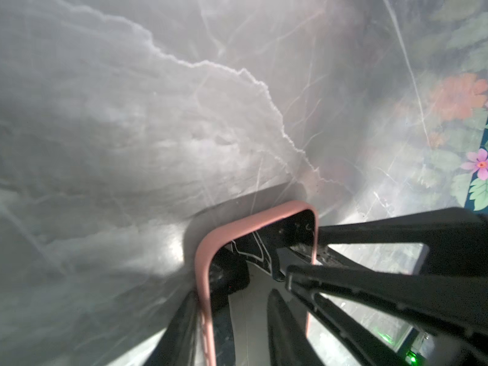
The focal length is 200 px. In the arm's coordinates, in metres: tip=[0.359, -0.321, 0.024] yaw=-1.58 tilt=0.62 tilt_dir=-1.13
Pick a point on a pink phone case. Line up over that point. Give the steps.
Pink phone case: pixel (206, 253)
Where the gripper would land: (229, 299)
Error right in the picture ≈ -0.011 m
Error up in the picture ≈ 0.026 m
Picture right, in the arm's axes = (cos(yaw), sin(yaw)) = (cos(-1.58), sin(-1.58)) = (-0.009, -1.000)
Picture up, in the arm's axes = (-sin(yaw), cos(yaw)) = (1.000, -0.009)
Move = error right · picture right + error up · picture up = -0.011 · (-0.009, -1.000) + 0.026 · (1.000, -0.009) = (0.026, 0.011) m
New position = tip + move = (0.359, -0.321) + (0.026, 0.011) = (0.385, -0.310) m
Length of the move = √(0.026² + 0.011²) = 0.028 m
Lined up to begin with (within 0.02 m)? 0.028 ≥ 0.02, so no
